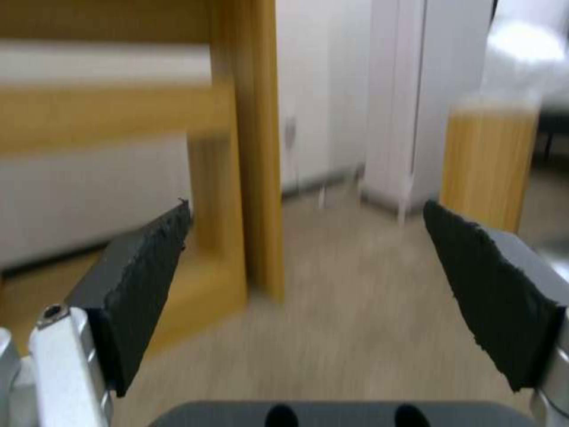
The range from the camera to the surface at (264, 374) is 61.3cm.
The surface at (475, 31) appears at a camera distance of 105.9cm.
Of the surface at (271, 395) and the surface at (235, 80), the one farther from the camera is the surface at (235, 80).
